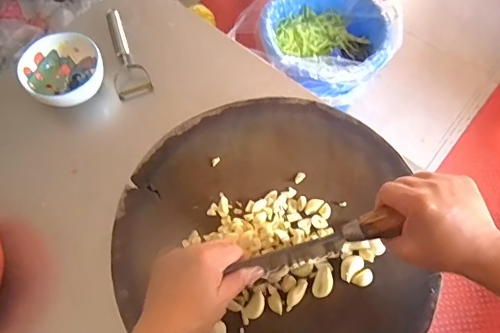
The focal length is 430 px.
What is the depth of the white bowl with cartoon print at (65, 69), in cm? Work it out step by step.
Edge pixels: (16, 69), (104, 69)
Actual span ≈ 12.9 cm
Span in the image = 104 − 16 = 88 px
Depth = focal length × actual span / span in the image = 430 × 12.9 / 88 = 63.0 cm
